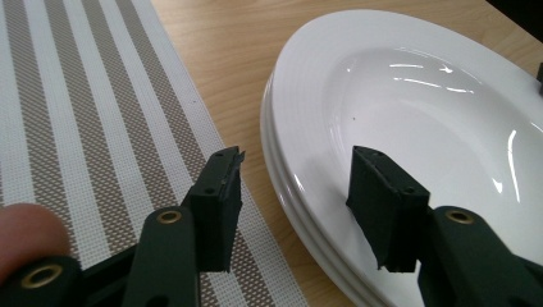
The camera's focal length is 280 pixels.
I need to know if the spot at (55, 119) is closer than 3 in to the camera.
no
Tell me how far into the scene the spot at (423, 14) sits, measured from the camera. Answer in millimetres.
approx. 346 mm
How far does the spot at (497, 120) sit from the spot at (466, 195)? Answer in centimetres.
approx. 6.3 cm
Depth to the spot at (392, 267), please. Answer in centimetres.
approx. 7.5 cm
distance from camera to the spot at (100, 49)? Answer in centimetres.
approx. 18.4 cm
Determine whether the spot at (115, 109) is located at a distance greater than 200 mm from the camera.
no
